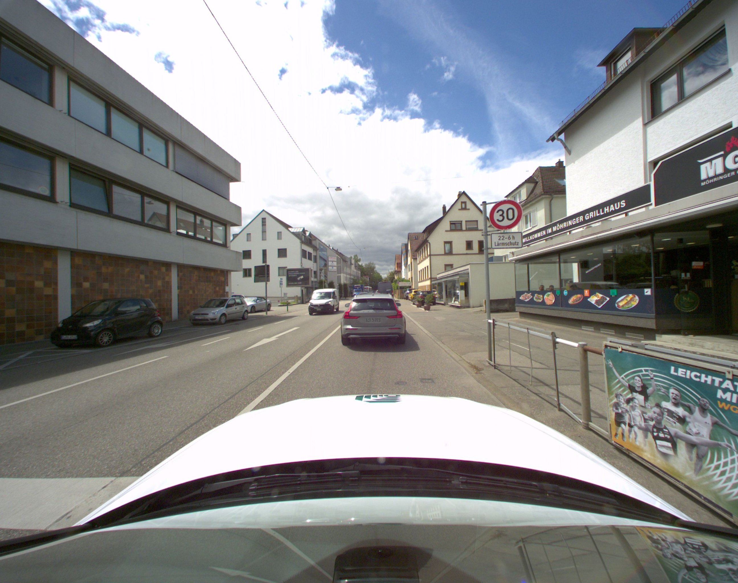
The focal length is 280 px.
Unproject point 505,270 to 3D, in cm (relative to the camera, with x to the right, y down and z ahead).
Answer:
(913, -134, 1915)

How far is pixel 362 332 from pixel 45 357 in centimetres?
864

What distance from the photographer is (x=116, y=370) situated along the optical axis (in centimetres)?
590

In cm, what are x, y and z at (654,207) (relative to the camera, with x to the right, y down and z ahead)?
(640, -185, 631)

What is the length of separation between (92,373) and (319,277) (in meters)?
52.6

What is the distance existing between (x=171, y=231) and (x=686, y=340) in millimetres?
21664

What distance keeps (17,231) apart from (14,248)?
83cm

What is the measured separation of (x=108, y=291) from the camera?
12.6 metres

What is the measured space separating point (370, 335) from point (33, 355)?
9.69 m

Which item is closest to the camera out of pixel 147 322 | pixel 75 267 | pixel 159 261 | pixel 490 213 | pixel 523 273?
pixel 490 213

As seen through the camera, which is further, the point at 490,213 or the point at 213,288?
the point at 213,288

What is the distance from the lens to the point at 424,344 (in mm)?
7835

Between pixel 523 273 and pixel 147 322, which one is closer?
pixel 147 322

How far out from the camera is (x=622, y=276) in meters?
12.9

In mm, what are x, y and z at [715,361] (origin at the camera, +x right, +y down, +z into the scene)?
(6177, 1272, 4991)

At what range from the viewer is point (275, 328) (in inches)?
492

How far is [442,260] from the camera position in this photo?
34544mm

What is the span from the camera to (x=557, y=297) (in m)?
9.93

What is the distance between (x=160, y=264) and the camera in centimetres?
1538

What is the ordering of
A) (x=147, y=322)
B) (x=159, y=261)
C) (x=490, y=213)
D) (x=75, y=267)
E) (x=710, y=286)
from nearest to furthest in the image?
(x=490, y=213) → (x=710, y=286) → (x=147, y=322) → (x=75, y=267) → (x=159, y=261)

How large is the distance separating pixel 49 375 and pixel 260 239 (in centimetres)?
4659

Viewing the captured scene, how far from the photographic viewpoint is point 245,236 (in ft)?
162
